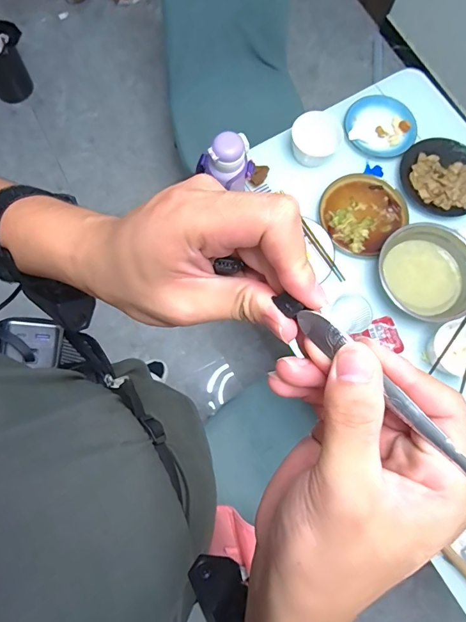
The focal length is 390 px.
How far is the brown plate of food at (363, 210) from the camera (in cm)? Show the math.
Edges: (319, 215), (408, 215)
True span ≈ 20.9 cm
Apparent span = 408 - 319 = 89 px
Distance from the camera = focal length * true span / apparent span = 390 * 20.9 / 89 = 91.6 cm
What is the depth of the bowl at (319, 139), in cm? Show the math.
Edges: (315, 110), (315, 167)
True span ≈ 13.2 cm
Apparent span = 167 - 110 = 57 px
Distance from the camera = focal length * true span / apparent span = 390 * 13.2 / 57 = 90.3 cm
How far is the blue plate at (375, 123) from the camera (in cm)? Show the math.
Edges: (343, 126), (417, 126)
True span ≈ 18.1 cm
Apparent span = 417 - 343 = 74 px
Distance from the camera = focal length * true span / apparent span = 390 * 18.1 / 74 = 95.4 cm
